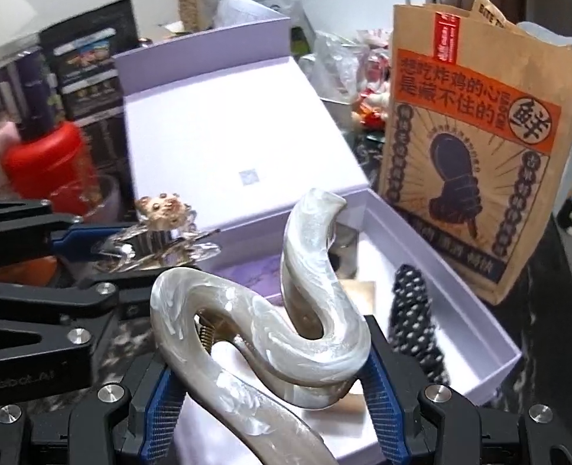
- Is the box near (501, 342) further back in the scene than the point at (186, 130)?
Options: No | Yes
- No
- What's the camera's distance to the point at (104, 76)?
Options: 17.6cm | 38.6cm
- 38.6cm
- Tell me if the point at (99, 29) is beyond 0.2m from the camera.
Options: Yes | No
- Yes
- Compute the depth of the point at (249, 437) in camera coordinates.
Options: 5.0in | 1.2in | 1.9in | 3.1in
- 3.1in
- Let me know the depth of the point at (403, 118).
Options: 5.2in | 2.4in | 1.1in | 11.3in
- 11.3in
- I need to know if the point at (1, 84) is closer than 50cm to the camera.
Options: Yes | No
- Yes
